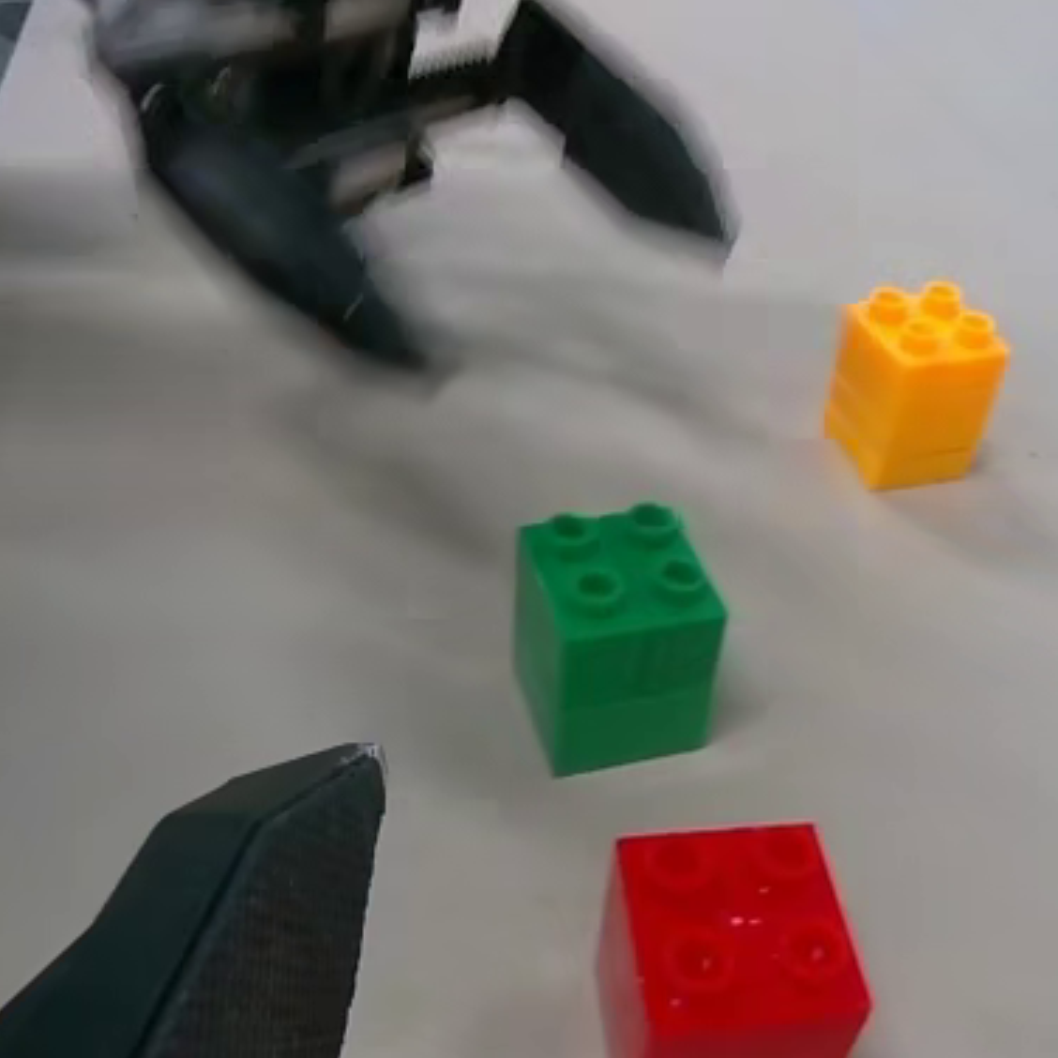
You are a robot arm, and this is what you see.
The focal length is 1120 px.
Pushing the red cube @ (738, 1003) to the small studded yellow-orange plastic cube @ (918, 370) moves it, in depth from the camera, farther
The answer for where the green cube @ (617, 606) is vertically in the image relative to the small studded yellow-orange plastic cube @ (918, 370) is down.
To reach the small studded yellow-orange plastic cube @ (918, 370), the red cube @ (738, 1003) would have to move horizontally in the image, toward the right.
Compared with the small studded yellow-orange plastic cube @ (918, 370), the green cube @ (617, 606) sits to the left in the photo.
